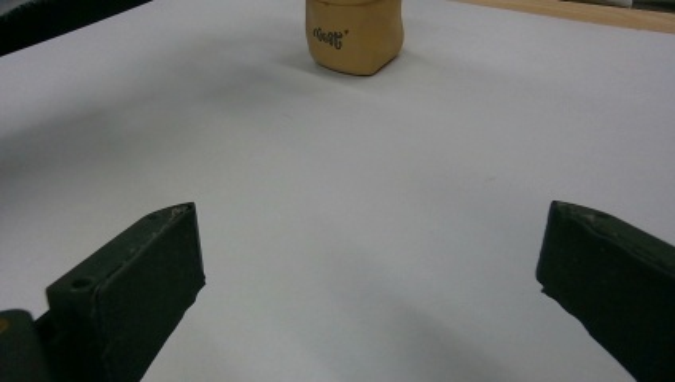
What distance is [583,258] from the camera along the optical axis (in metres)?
0.074

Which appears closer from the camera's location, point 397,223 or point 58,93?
point 397,223

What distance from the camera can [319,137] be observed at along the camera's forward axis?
0.243 metres

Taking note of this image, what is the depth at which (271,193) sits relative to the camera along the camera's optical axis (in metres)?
0.212

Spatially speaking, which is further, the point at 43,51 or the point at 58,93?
the point at 43,51

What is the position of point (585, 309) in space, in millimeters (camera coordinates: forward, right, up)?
(76, 55, -26)

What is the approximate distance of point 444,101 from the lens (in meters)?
0.252

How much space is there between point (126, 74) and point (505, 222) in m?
0.394

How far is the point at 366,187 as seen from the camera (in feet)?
0.668

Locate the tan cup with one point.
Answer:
(355, 35)

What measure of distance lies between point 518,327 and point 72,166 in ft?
1.024

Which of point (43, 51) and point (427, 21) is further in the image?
point (43, 51)

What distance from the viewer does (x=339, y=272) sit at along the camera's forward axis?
0.550ft

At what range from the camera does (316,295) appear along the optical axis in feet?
0.529

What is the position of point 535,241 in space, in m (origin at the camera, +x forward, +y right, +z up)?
(0.163, 0.094, -0.024)

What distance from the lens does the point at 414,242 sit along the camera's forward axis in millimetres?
173

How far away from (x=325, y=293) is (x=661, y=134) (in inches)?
8.31

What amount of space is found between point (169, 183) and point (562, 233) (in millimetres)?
225
